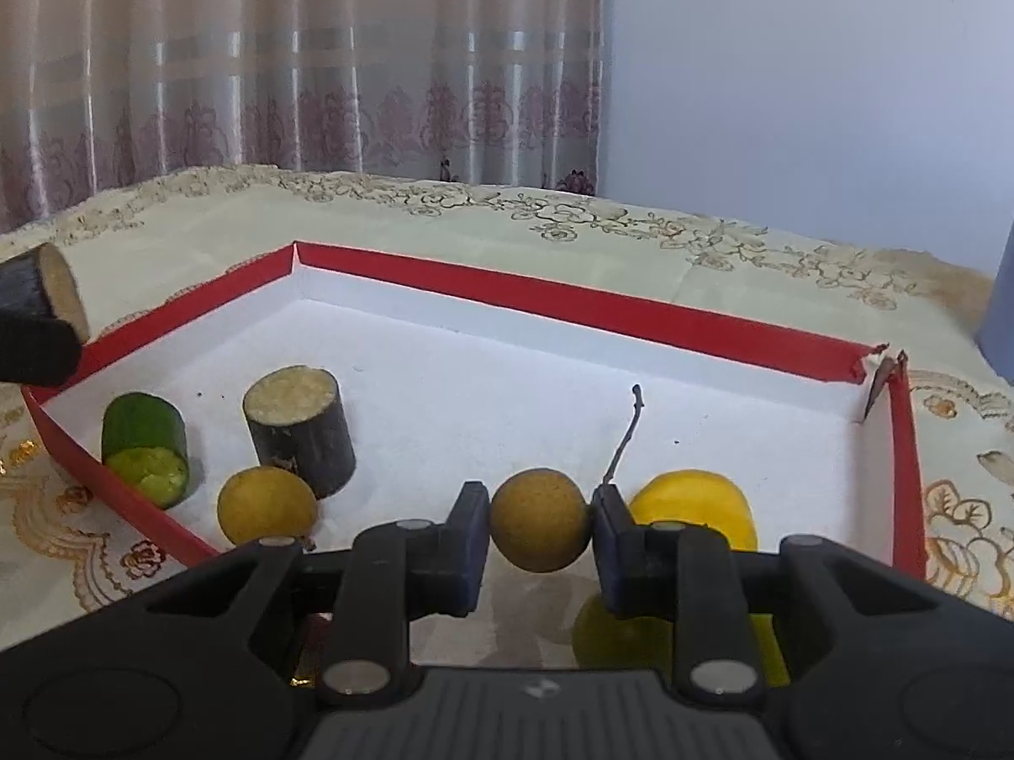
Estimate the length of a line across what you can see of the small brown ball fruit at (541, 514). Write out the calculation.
Physical size ≈ 2.4 cm
Endpoints: (541, 468), (541, 573)
Apparent size = 573 − 468 = 105 px
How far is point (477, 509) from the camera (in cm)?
11.9
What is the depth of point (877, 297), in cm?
39.5
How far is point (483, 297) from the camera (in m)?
0.31
